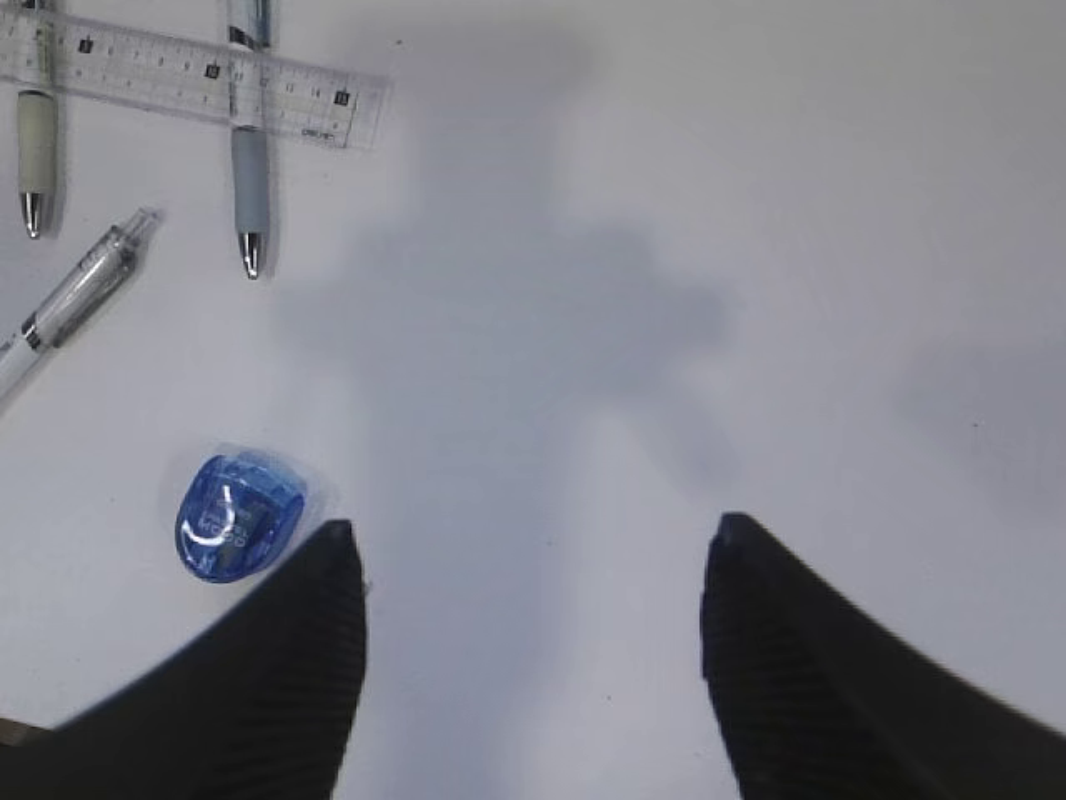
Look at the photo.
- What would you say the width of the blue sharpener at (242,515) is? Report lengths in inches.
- I'd estimate 1.5 in.
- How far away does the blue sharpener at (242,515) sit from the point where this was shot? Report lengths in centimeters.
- I'd say 28.3 cm.
